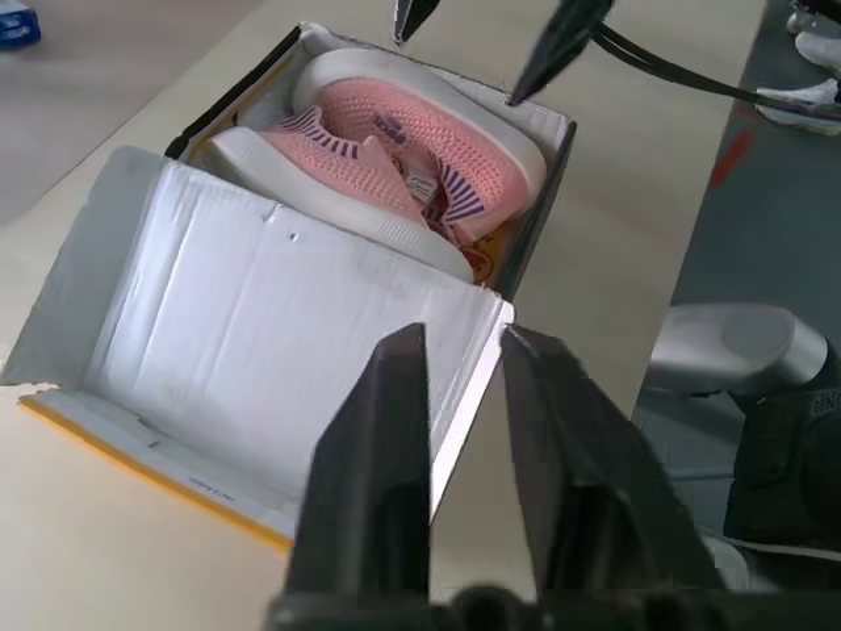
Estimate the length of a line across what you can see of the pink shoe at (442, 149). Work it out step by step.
Real size ≈ 14.5 cm
Edge pixels: (325, 53), (518, 212)
Size in the image = √((518 - 325)² + (212 - 53)²) = 250 px
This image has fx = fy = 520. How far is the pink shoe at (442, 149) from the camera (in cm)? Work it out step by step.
Distance = focal length · real size / size in the image = 520 · 14.5 / 250 = 30.2 cm
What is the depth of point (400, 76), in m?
0.286
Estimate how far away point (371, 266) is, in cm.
21.6
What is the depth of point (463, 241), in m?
0.279
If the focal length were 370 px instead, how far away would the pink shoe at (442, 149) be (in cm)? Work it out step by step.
Distance = focal length · real size / size in the image = 370 · 14.5 / 250 = 21.5 cm
